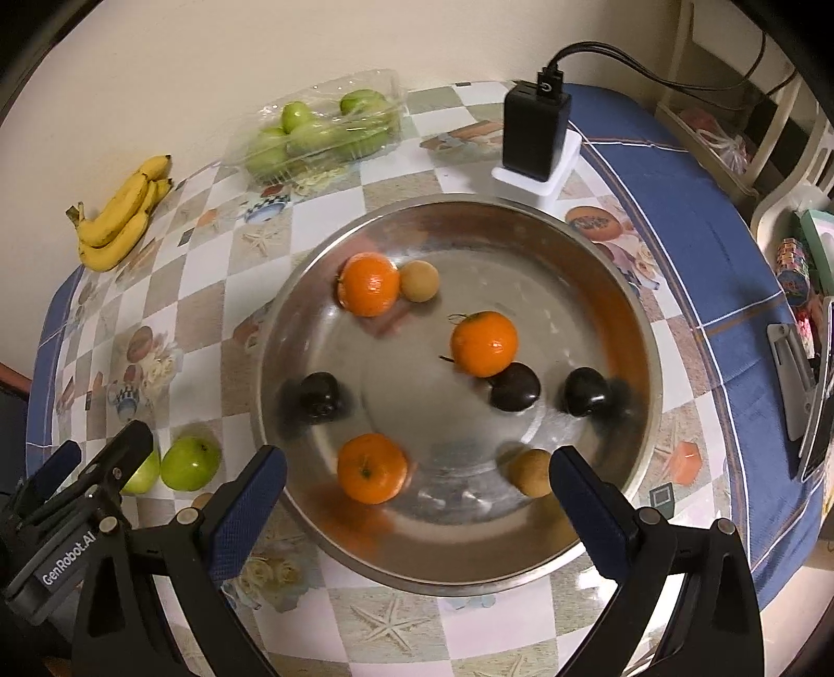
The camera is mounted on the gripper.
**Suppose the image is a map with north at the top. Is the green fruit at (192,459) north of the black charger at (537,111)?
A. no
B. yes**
A.

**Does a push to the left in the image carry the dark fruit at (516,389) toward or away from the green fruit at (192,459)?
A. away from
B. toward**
B.

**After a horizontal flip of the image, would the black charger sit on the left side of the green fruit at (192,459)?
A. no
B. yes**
B.

